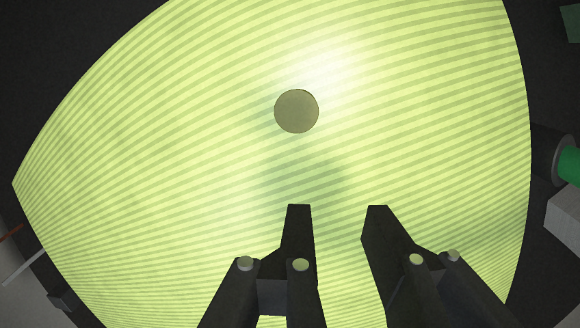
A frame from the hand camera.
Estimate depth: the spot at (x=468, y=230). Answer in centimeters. Approximately 26.3 cm
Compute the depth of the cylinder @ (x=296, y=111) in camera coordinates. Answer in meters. Approximately 0.198 m
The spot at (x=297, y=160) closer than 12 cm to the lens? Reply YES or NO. NO
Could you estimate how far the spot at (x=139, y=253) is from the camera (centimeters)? Approximately 32.6 cm
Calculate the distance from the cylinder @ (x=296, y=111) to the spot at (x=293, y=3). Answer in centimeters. Approximately 11.6 cm
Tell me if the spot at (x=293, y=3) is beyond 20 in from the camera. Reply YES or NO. NO
